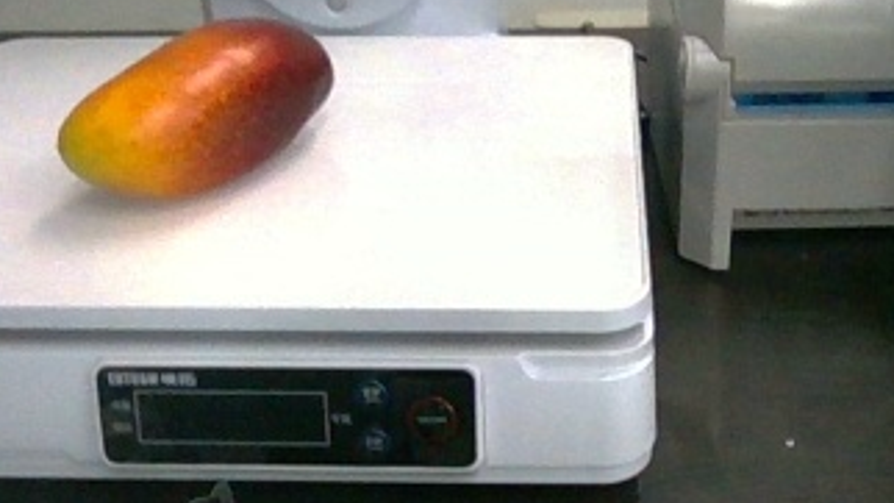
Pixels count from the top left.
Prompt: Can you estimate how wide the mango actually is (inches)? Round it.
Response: 2 in.

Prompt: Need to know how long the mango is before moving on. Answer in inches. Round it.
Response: 4 in.

